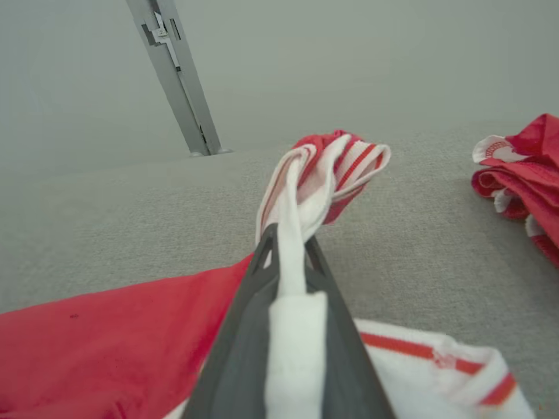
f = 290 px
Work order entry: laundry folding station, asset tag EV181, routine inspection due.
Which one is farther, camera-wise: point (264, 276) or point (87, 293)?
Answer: Point (87, 293)
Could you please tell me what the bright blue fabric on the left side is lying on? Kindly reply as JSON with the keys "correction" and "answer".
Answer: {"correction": "The fabric on the left is red, not bright blue.", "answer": "It is lying on a grey surface."}
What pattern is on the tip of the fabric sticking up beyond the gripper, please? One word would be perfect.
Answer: Stripes
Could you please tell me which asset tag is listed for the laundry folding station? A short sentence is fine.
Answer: The asset tag listed for the laundry folding station is EV181.
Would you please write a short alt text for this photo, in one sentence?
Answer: A gripper pinches a fold of fabric above a grey surface, with more red and white fabric lying nearby.
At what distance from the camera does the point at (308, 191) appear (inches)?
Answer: 4.4in
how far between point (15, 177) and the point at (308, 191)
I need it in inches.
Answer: 36.4in
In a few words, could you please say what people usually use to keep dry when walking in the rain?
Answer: An umbrella or a raincoat
